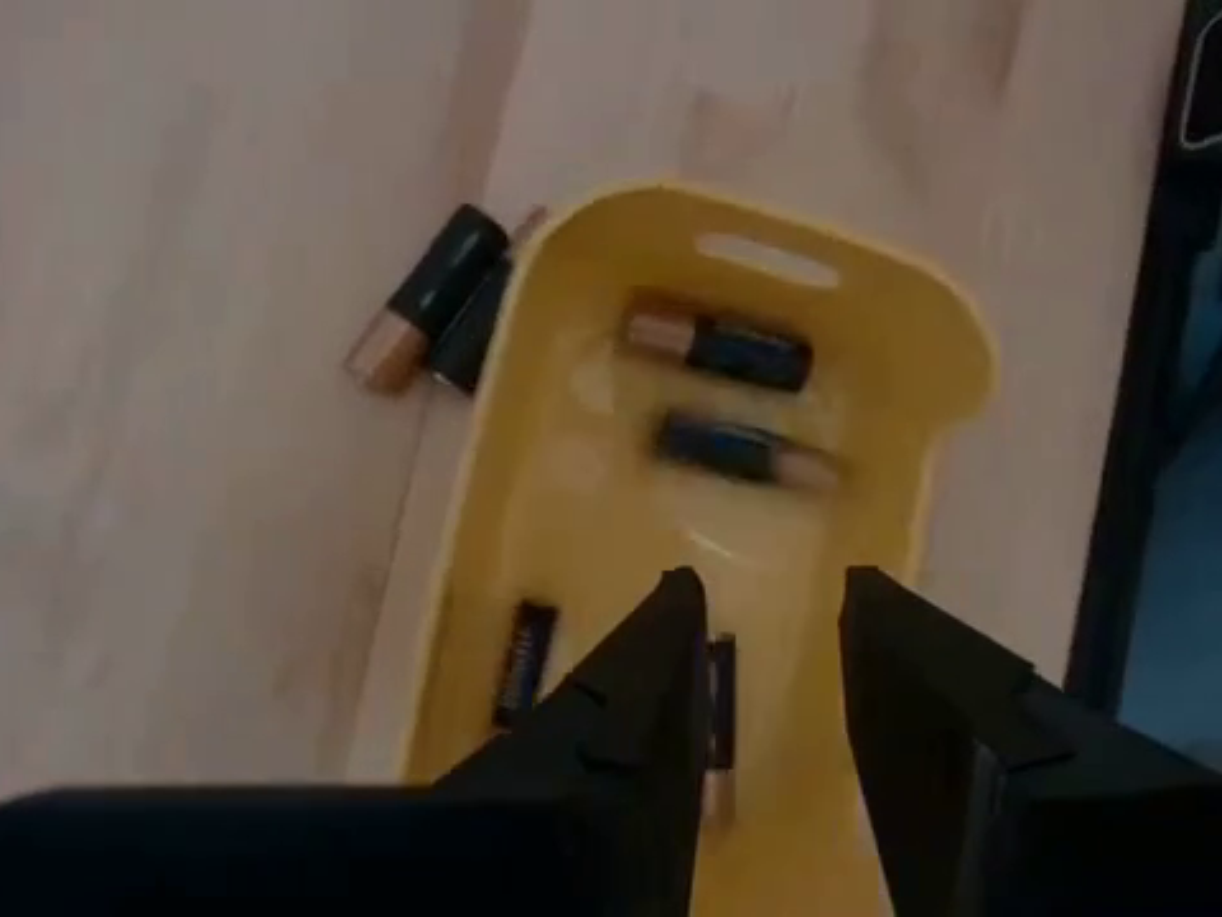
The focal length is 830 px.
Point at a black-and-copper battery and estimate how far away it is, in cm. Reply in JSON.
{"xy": [467, 245], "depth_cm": 19.5}
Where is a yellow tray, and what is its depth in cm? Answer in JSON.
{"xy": [581, 518], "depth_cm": 21.1}
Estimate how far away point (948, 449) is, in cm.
24.0
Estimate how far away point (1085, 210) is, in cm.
25.3
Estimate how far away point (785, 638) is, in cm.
22.1
